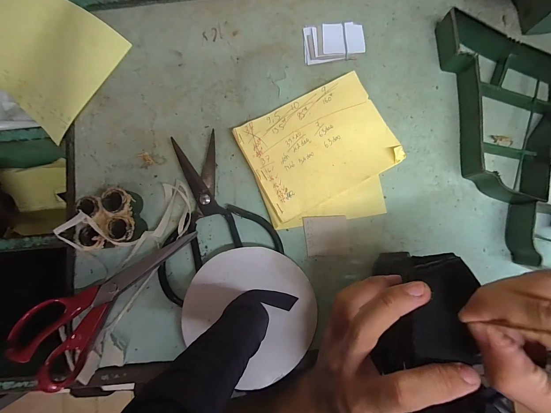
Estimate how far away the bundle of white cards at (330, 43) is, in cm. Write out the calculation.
Edges: (303, 47), (364, 36)
Actual size ≈ 7.1 cm
Apparent size = √((364 - 303)² + (47 - 36)²) = 62 px
Focal length ≈ 260 px
Distance = focal length · actual size / apparent size = 260 · 7.1 / 62 = 29.8 cm
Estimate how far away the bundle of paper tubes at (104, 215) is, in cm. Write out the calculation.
Edges: (104, 190), (104, 247)
Actual size ≈ 5.9 cm
Apparent size = 247 - 190 = 57 px
Distance = focal length · actual size / apparent size = 260 · 5.9 / 57 = 26.9 cm
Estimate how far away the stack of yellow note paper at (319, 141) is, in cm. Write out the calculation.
Edges: (261, 195), (392, 131)
Actual size ≈ 15.8 cm
Apparent size = √((392 - 261)² + (195 - 131)²) = 146 px
Distance = focal length · actual size / apparent size = 260 · 15.8 / 146 = 28.1 cm
